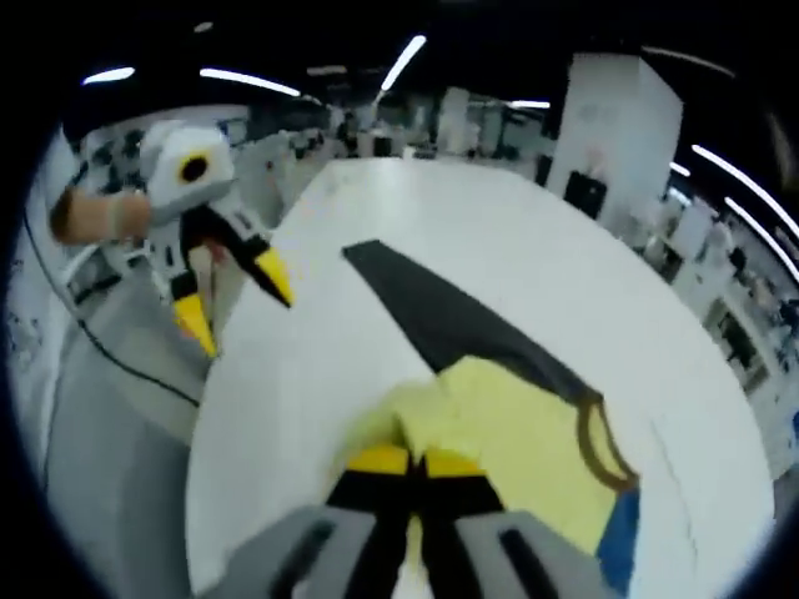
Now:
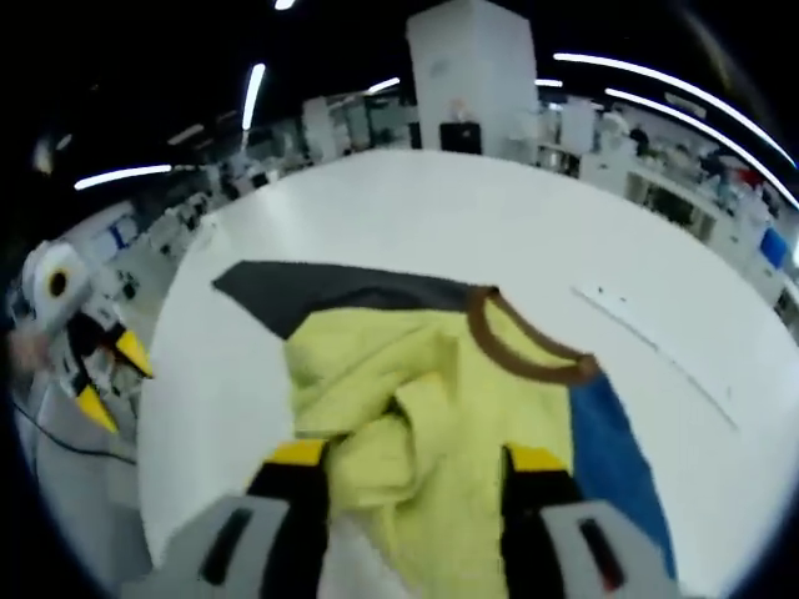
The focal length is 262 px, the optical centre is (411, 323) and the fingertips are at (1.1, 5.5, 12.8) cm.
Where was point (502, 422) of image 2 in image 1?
[572, 501]
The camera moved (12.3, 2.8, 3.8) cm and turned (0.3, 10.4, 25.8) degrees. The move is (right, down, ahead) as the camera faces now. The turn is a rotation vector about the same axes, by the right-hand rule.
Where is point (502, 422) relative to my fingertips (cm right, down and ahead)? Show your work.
Match in image 1: (572, 501)
Lens distortion: too large to triangulate
Estimated depth: about 17.1 cm
Right of the camera: about 6.5 cm
Down from the camera: about 7.1 cm
From the fingertips = (right, down, depth) - fingertips = (6.5, 7.1, 17.1) - (1.1, 5.5, 12.8) = (5.4, 1.6, 4.3) cm
Between the fingers? no
